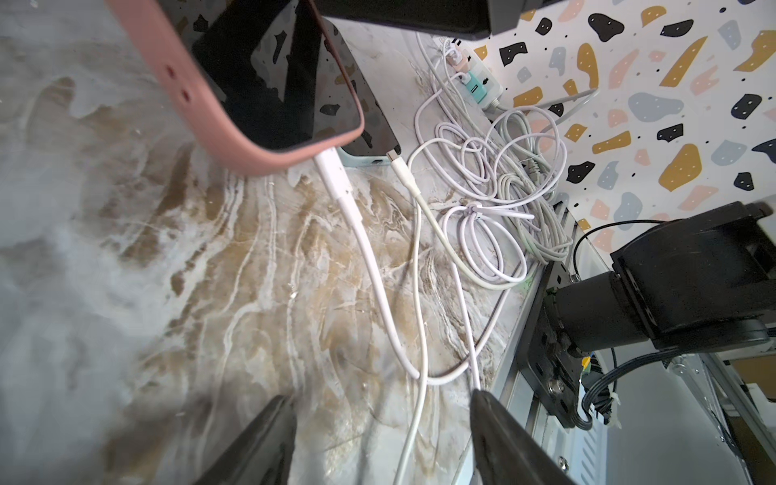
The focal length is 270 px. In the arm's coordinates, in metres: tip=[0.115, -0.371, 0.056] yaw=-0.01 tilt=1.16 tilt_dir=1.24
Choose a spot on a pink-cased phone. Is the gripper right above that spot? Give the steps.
Pink-cased phone: pixel (238, 154)
Where the gripper would land: (326, 416)
Offset right in the image ≈ -0.066 m
Offset up in the image ≈ 0.039 m
Image right, in the arm's axes = (cos(yaw), sin(yaw)) = (cos(-0.01), sin(-0.01)) = (1.000, -0.010)
Image up, in the arm's axes = (-sin(yaw), cos(yaw)) = (0.010, 1.000)
Move = offset right × image right + offset up × image up = -0.066 × (1.000, -0.010) + 0.039 × (0.010, 1.000) = (-0.066, 0.040) m
New position = tip + move = (0.115, -0.371) + (-0.066, 0.040) = (0.049, -0.331) m
Distance to move = √((-0.066)² + 0.040²) = 0.077 m
Lined up (within 0.02 m)? 0.077 ≥ 0.02, so no
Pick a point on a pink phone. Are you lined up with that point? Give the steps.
Pink phone: pixel (243, 61)
Where the gripper would land: (326, 416)
Offset right in the image ≈ -0.072 m
Offset up in the image ≈ 0.063 m
Image right, in the arm's axes = (cos(yaw), sin(yaw)) = (cos(-0.01), sin(-0.01)) = (1.000, -0.010)
Image up, in the arm's axes = (-sin(yaw), cos(yaw)) = (0.010, 1.000)
Move = offset right × image right + offset up × image up = -0.072 × (1.000, -0.010) + 0.063 × (0.010, 1.000) = (-0.071, 0.064) m
New position = tip + move = (0.115, -0.371) + (-0.071, 0.064) = (0.044, -0.307) m
Distance to move = √((-0.071)² + 0.064²) = 0.096 m
Lined up (within 0.02 m)? 0.096 ≥ 0.02, so no
